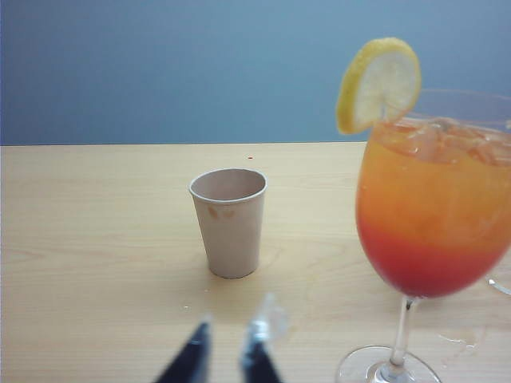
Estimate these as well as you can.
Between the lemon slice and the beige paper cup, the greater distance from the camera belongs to the beige paper cup.
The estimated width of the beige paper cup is 0.06 metres.
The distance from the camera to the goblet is 0.16 metres.
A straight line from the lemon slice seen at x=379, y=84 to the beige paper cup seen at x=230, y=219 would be 0.19 metres long.
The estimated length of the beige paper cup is 0.11 metres.
